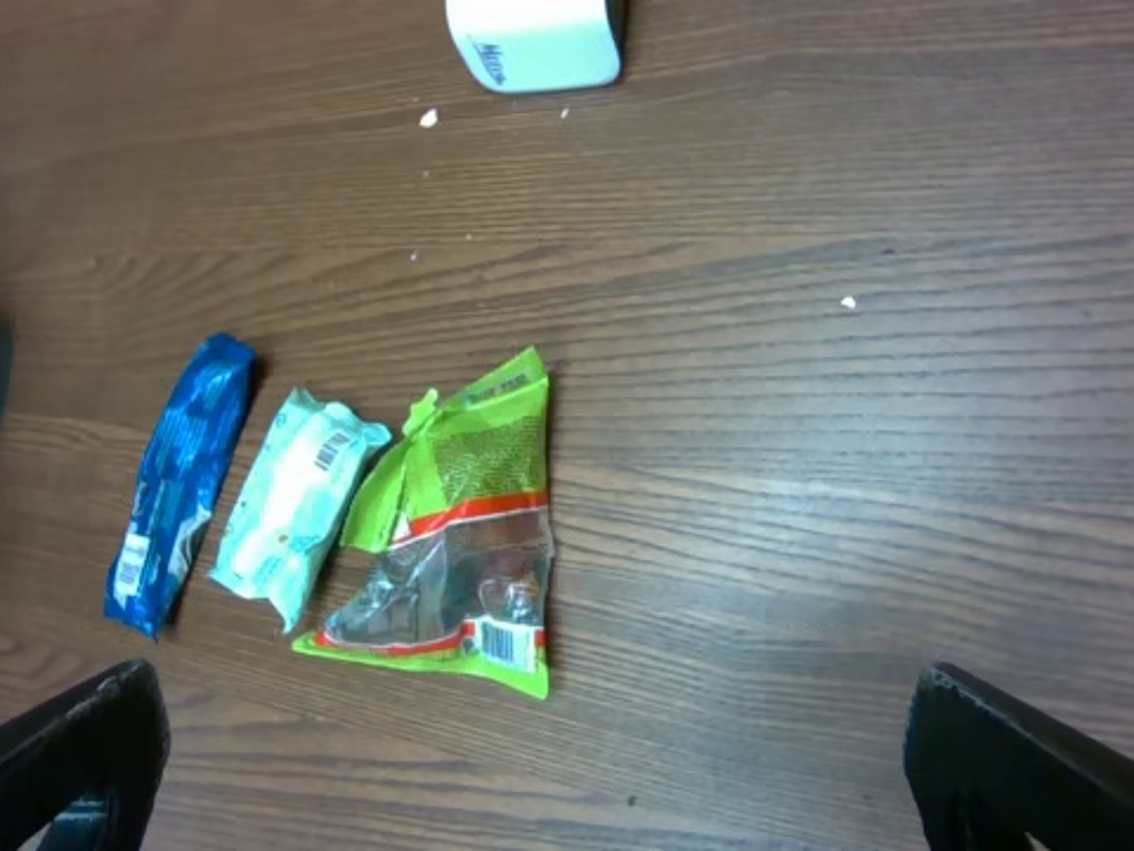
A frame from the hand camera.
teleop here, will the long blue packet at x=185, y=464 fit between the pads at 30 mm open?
No.

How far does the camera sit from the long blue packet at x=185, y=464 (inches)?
Approximately 18.9 in.

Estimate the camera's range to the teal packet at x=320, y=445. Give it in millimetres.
Approximately 435 mm.

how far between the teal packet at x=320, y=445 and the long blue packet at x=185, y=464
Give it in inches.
Approximately 4.3 in.

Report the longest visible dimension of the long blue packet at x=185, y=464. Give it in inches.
Approximately 7.5 in.

